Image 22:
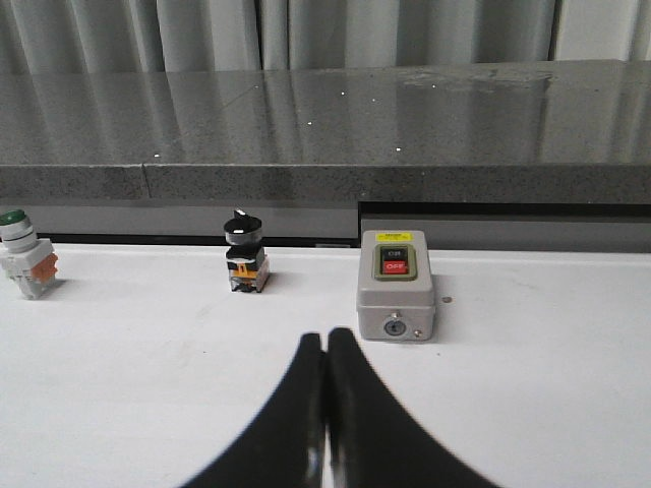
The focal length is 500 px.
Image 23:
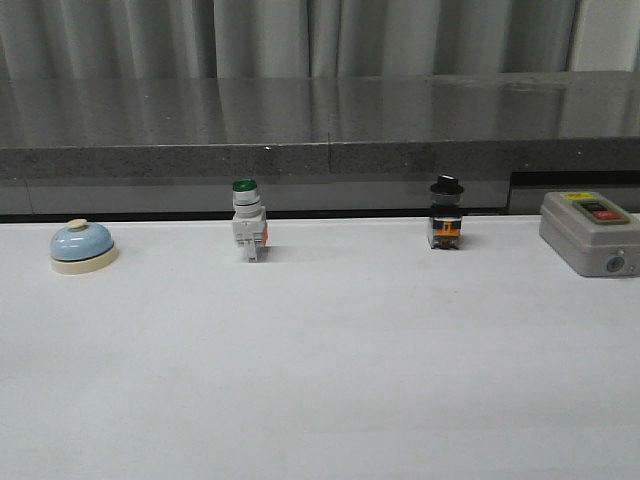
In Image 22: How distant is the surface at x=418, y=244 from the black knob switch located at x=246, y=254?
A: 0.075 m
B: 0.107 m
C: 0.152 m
C: 0.152 m
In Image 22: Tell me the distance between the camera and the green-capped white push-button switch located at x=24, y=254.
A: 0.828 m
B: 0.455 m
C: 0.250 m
B: 0.455 m
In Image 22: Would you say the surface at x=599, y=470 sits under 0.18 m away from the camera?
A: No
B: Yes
A: No
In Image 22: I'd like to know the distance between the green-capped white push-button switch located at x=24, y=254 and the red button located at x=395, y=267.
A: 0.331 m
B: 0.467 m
A: 0.331 m
